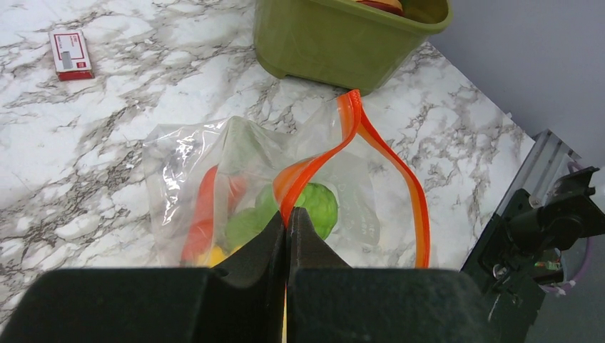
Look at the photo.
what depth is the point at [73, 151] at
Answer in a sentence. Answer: The camera is 354 mm from the point at [73, 151].
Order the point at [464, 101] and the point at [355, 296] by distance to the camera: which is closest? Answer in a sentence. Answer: I'd say the point at [355, 296].
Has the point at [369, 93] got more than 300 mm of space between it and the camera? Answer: yes
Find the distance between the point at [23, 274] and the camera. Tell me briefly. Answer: Somewhere near 294 mm.
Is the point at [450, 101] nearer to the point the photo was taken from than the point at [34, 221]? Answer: no
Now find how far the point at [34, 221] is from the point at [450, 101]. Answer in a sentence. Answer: The distance is about 674 mm.
